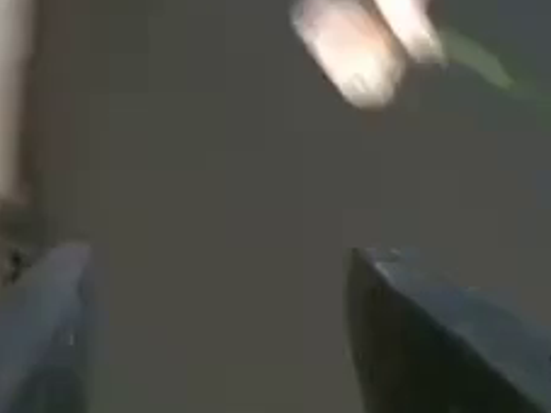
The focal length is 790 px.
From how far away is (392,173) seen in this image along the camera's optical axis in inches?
17.77

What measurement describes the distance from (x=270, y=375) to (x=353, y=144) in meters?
0.141

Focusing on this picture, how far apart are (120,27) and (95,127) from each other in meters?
0.084

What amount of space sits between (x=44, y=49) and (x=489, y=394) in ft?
1.725

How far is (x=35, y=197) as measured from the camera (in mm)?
489

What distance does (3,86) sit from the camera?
1.773 ft

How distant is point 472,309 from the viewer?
0.290 ft

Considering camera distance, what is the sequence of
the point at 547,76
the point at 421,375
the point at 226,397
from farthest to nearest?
the point at 547,76 > the point at 226,397 > the point at 421,375

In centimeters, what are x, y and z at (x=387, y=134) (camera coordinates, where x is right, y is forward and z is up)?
(6.2, 46.3, 4.2)

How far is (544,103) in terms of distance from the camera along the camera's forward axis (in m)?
0.455

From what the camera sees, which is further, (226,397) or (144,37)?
(144,37)

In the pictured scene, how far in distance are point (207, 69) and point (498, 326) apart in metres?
0.444

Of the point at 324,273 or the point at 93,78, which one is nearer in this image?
the point at 324,273

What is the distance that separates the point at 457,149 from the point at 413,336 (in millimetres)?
376

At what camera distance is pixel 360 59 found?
1.612 feet

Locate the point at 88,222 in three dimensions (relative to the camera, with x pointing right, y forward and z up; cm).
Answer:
(-11.5, 47.4, -1.0)

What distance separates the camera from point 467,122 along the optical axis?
458mm

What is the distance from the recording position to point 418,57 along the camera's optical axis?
484mm

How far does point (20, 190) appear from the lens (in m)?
0.493

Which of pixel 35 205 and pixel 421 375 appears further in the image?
pixel 35 205

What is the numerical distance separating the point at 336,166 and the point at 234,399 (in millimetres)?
142

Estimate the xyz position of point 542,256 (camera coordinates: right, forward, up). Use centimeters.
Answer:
(13.0, 41.6, -2.4)

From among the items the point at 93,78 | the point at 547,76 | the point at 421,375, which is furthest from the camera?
the point at 93,78
